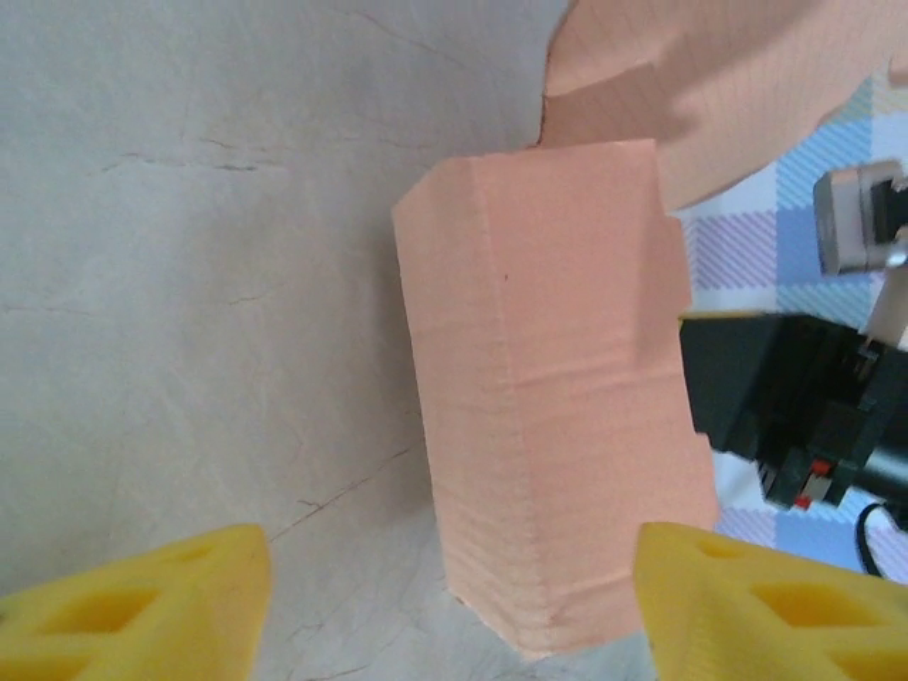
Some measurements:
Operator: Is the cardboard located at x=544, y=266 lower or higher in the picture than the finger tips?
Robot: Higher
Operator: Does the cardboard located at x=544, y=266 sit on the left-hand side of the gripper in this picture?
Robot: No
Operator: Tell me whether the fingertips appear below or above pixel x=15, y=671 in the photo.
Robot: Above
